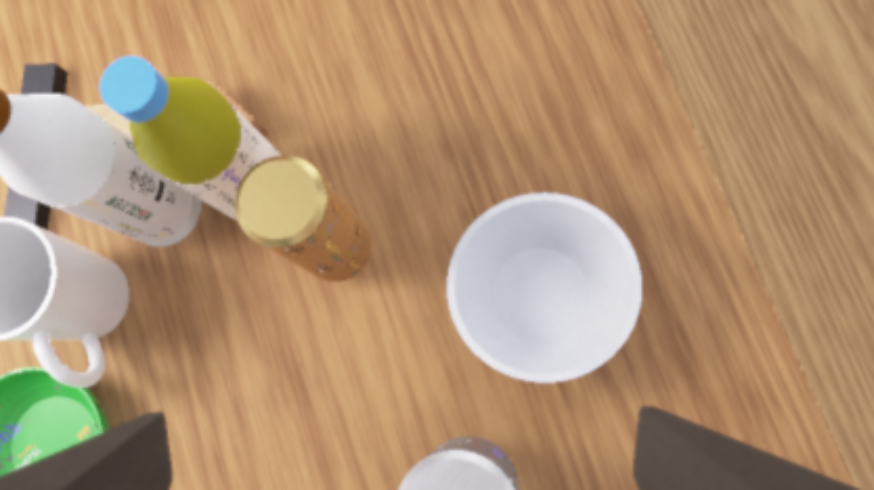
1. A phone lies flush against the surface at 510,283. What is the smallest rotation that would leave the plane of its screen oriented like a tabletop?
0°
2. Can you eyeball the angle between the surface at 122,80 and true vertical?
90°
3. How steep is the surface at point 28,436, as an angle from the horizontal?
0°
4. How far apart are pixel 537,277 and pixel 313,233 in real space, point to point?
0.178 m
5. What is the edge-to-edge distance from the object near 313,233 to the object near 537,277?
0.064 m
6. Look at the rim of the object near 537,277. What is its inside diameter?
0.113 m
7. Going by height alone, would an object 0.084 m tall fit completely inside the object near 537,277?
No
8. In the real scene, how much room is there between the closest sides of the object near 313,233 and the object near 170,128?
0.022 m
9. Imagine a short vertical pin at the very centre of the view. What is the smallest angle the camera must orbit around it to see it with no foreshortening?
77°
